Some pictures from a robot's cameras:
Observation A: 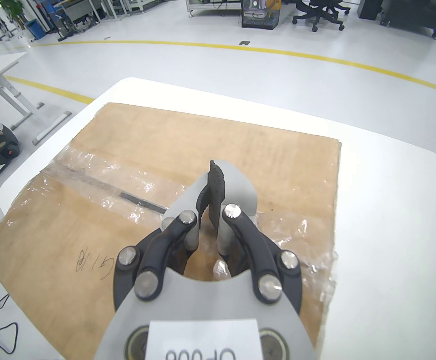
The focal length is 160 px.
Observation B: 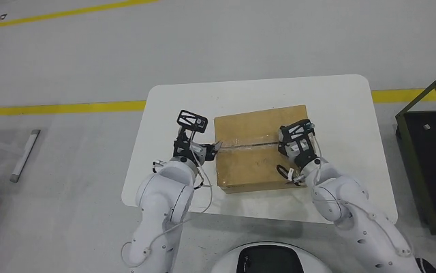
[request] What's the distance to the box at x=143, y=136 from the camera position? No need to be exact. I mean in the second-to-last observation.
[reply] 20 cm
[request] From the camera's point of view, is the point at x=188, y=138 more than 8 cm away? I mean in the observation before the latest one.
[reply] yes
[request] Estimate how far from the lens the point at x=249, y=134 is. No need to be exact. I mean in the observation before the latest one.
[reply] 17 cm
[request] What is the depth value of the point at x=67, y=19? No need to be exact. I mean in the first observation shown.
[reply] 336 cm
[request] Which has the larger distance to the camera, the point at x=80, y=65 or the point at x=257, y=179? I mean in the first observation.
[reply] the point at x=80, y=65
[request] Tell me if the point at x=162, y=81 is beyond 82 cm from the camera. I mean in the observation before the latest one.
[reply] yes
